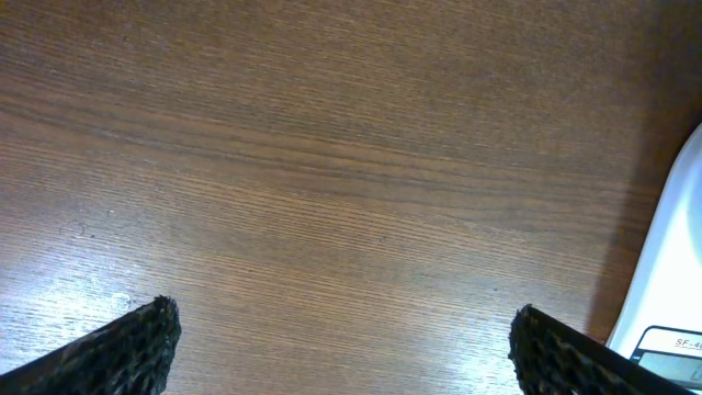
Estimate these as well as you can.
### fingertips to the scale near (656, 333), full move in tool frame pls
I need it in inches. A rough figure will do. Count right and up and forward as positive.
(+7, -4, +3)

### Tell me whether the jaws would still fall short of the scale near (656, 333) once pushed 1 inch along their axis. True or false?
true

